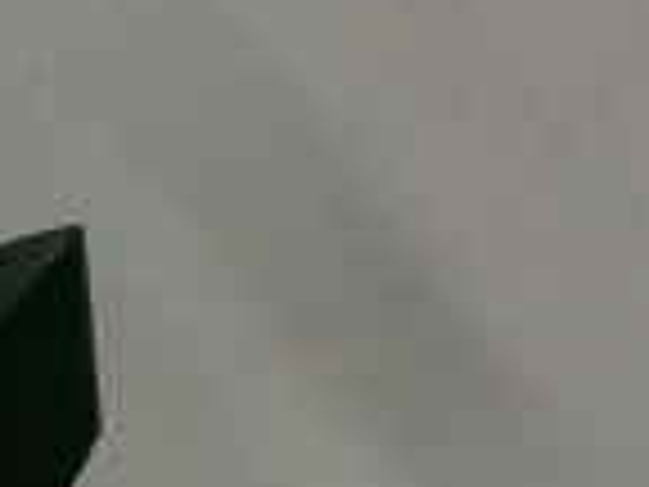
3D distance between the spot at <290, 313> and the spot at <24, 394> (centimeters): 10
the spot at <290, 114> camera distance (centimeters): 18
the spot at <335, 164> range from camera (centimeters): 18
